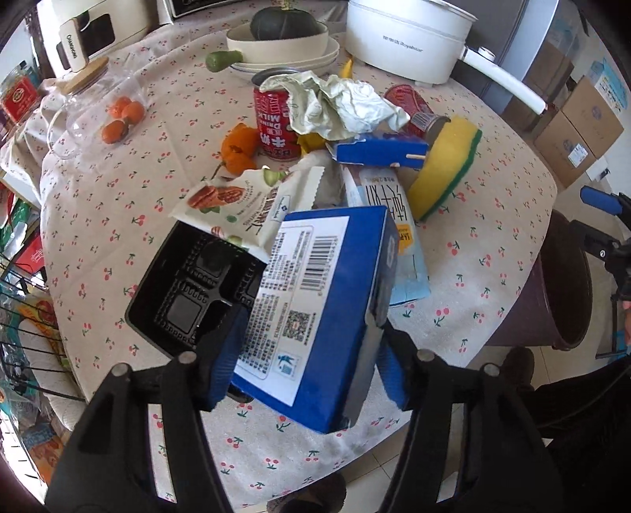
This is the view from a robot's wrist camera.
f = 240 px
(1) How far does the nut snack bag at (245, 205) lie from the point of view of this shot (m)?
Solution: 0.172 m.
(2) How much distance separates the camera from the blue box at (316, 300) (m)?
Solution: 0.096 m.
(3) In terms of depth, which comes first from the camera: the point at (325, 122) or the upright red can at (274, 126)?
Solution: The point at (325, 122).
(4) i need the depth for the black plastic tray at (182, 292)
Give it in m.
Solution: 0.178 m.
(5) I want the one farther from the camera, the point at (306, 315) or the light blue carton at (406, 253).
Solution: The light blue carton at (406, 253).
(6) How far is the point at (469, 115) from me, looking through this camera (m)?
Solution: 0.298 m.
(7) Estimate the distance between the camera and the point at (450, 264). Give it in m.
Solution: 0.193 m.
